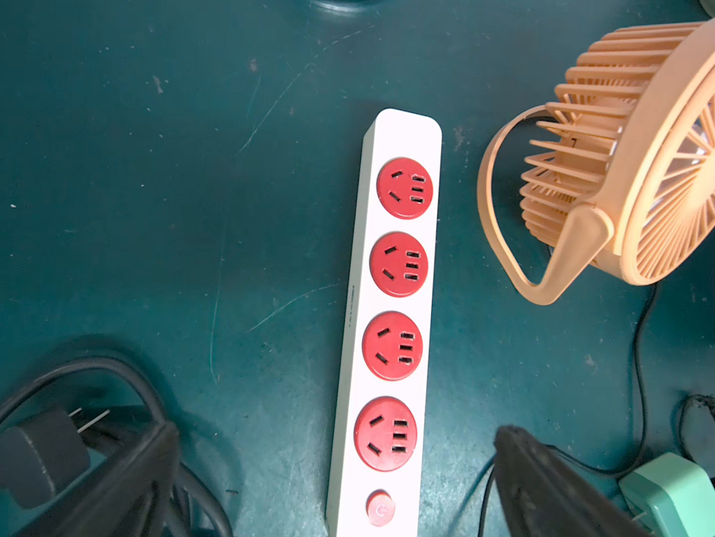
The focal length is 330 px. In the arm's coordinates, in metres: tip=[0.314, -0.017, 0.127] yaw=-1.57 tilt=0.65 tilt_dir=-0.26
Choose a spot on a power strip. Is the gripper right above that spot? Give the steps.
Power strip: pixel (382, 384)
Spot straight below the gripper: (301, 372)
Error right in the image ~ 0.042 m
Error up in the image ~ -0.003 m
Image right, in the arm's axes = (cos(yaw), sin(yaw)) = (cos(-1.57), sin(-1.57)) = (0.001, -1.000)
Image up, in the arm's axes = (-sin(yaw), cos(yaw)) = (1.000, 0.001)
Move = error right * image right + error up * image up = 0.042 * (0.001, -1.000) + (-0.003) * (1.000, 0.001) = (-0.003, -0.042) m
New position = tip + move = (0.314, -0.017) + (-0.003, -0.042) = (0.311, -0.059) m
Length of the move = sqrt((-0.003)**2 + (-0.042)**2) = 0.042 m
Lined up (within 0.02 m)? 0.042 >= 0.02, so no
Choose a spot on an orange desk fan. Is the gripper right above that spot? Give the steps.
Orange desk fan: pixel (667, 111)
Spot straight below the gripper: (301, 372)
Error right in the image ~ 0.142 m
Error up in the image ~ 0.111 m
Image right, in the arm's axes = (cos(yaw), sin(yaw)) = (cos(-1.57), sin(-1.57)) = (0.001, -1.000)
Image up, in the arm's axes = (-sin(yaw), cos(yaw)) = (1.000, 0.001)
Move = error right * image right + error up * image up = 0.142 * (0.001, -1.000) + 0.111 * (1.000, 0.001) = (0.111, -0.142) m
New position = tip + move = (0.314, -0.017) + (0.111, -0.142) = (0.425, -0.159) m
Length of the move = sqrt(0.111**2 + (-0.142)**2) = 0.180 m
Lined up (within 0.02 m)? 0.180 >= 0.02, so no
